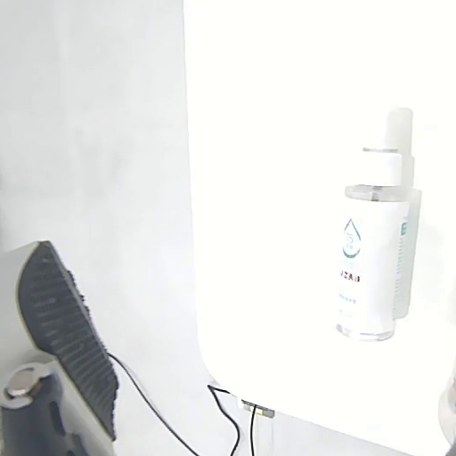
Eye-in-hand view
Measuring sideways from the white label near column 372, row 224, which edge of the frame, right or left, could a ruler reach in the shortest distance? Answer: right
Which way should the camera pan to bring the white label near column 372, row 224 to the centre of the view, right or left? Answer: right
